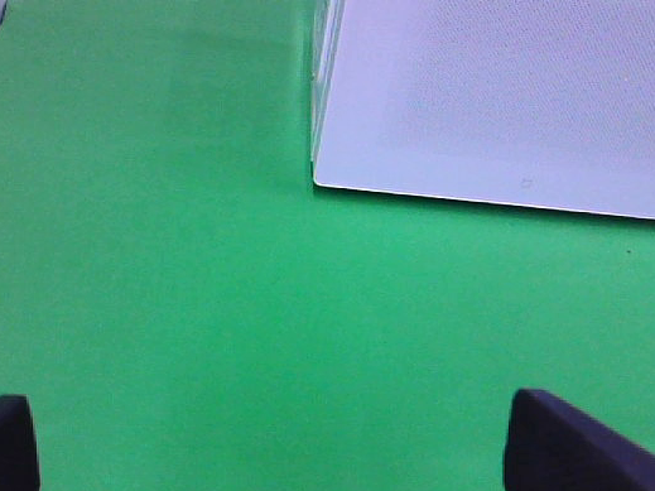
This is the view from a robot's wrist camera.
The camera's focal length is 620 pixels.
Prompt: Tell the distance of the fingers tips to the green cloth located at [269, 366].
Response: Approx. 30.5 centimeters.

